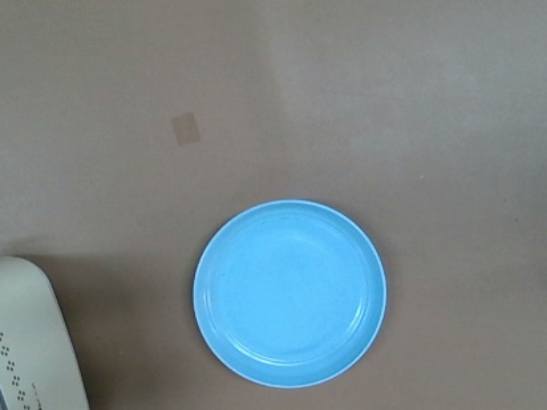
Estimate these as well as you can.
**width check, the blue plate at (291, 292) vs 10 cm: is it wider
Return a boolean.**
True

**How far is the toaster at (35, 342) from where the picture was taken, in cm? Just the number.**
46.7

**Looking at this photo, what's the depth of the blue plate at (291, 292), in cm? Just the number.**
54.8

